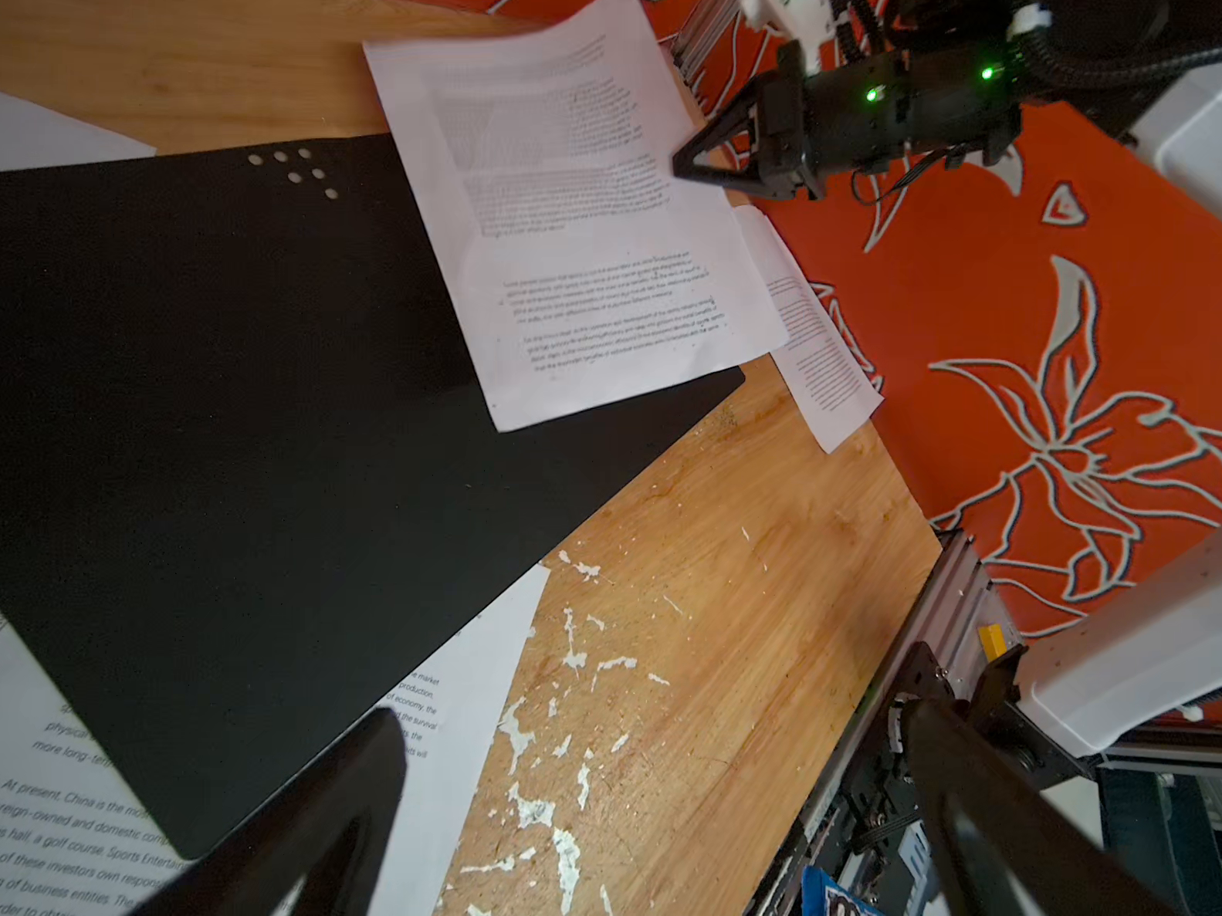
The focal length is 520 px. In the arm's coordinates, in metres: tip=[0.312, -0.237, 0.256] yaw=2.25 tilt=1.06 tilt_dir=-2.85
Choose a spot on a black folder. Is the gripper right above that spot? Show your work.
Black folder: pixel (212, 467)
Spot straight below the gripper: (391, 727)
Gap right in the image ≈ -0.109 m
Gap up in the image ≈ 0.111 m
Image right, in the arm's axes = (cos(yaw), sin(yaw)) = (cos(2.25), sin(2.25)) = (-0.628, 0.778)
Image up, in the arm's axes = (-sin(yaw), cos(yaw)) = (-0.778, -0.628)
Move = gap right × image right + gap up × image up = -0.109 × (-0.628, 0.778) + 0.111 × (-0.778, -0.628) = (-0.018, -0.155) m
New position = tip + move = (0.312, -0.237) + (-0.018, -0.155) = (0.294, -0.392) m
Distance to move = √((-0.018)² + (-0.155)²) = 0.156 m
Lined up (within 0.02 m)? 0.156 ≥ 0.02, so no
